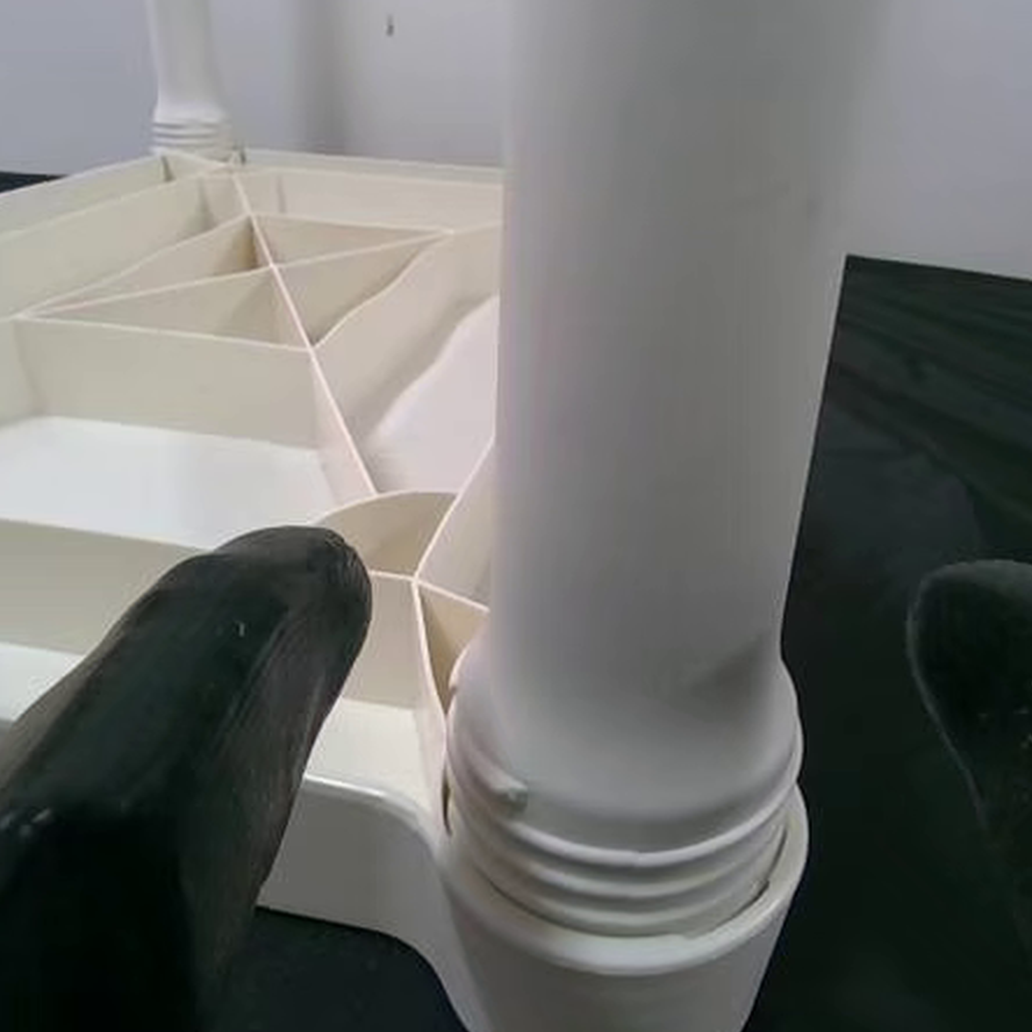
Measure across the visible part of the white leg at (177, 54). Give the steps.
True size ≈ 3.2 cm
Edge pixels: (153, 56), (213, 52)
Size in the image = √((213 - 153)² + (56 - 52)²) = 60 px
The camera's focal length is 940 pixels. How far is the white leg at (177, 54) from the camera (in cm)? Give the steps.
Distance = focal length × true size / size in the image = 940 × 3.2 / 60 = 50.1 cm
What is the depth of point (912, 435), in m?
0.348
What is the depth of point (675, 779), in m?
0.109
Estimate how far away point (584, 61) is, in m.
0.080
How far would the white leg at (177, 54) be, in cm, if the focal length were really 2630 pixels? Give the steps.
Distance = focal length × true size / size in the image = 2630 × 3.2 / 60 = 140.3 cm
